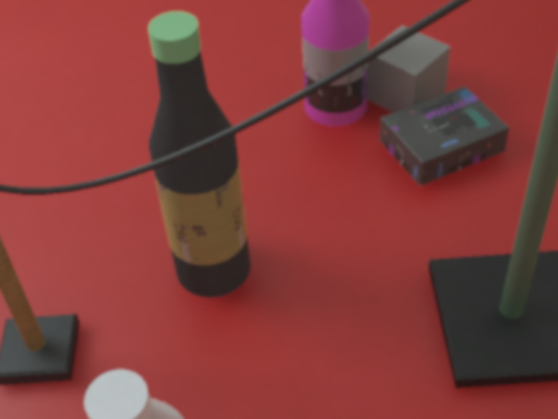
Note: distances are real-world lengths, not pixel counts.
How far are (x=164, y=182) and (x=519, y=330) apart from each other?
27.0cm

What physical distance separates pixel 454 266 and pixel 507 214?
8.5cm

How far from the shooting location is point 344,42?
71.3 centimetres

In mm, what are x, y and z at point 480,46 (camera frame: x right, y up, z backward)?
(204, 166, -852)

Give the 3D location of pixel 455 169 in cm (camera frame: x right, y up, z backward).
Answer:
(15.3, 3.5, -73.0)

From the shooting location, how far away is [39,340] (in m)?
0.606

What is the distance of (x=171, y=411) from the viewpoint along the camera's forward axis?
44.5cm

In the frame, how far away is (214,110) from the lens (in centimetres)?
54.8

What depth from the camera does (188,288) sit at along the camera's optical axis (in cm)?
65.5

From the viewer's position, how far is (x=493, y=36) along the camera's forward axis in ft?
2.828

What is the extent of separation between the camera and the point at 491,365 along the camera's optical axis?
584 mm

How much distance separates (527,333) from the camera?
0.600m

